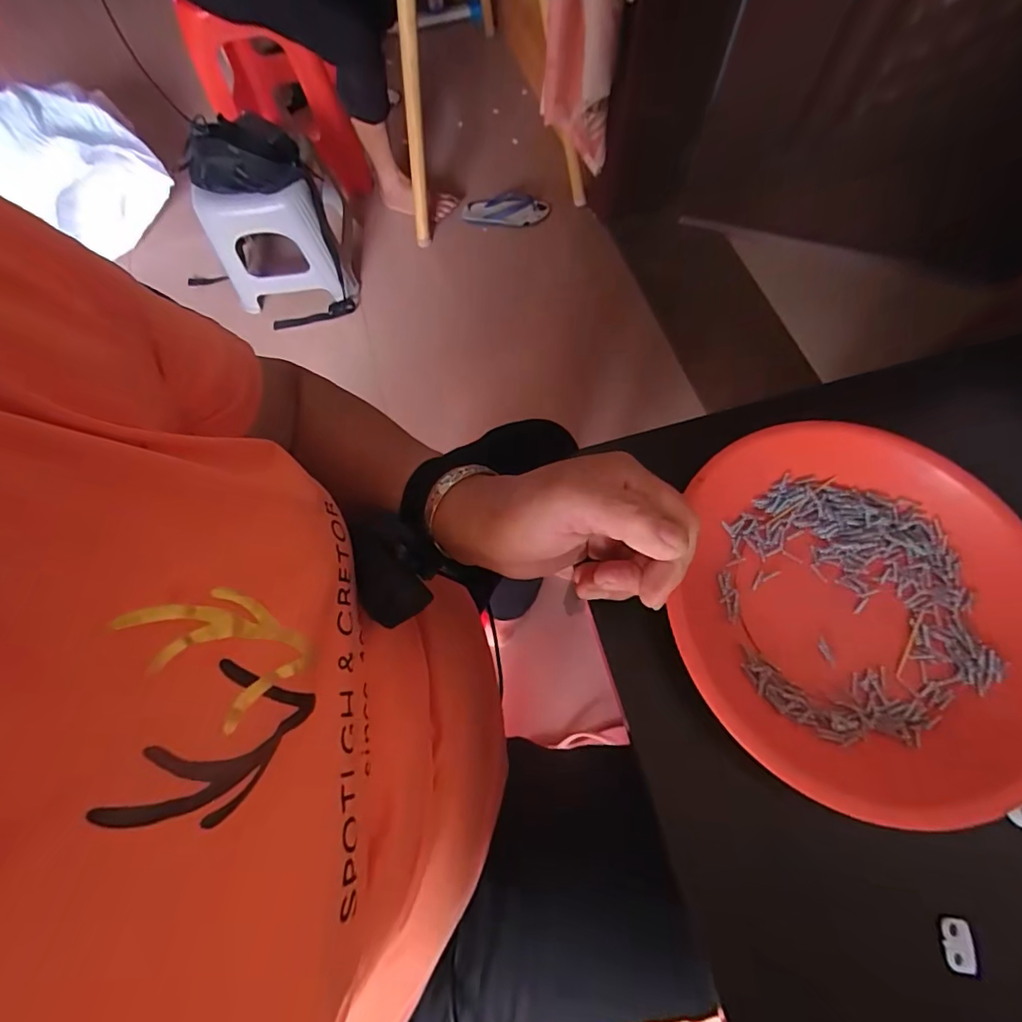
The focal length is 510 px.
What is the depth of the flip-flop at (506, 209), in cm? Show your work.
Edge pixels: (462, 209), (550, 209)
Actual size ≈ 24.6 cm
Size in pixels = 550 - 462 = 88 px
Distance = focal length · actual size / size in pixels = 510 · 24.6 / 88 = 142.6 cm
